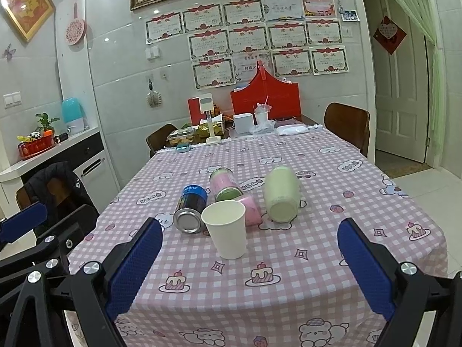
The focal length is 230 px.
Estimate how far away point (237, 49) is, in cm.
145.6
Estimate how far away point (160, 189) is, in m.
0.689
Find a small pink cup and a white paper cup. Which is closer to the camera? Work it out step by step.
Small pink cup: at (253, 212), depth ≈ 43.7 cm
White paper cup: at (223, 219), depth ≈ 36.4 cm
Depths: 36.4 < 43.7
Answer: white paper cup
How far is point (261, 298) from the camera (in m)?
0.291
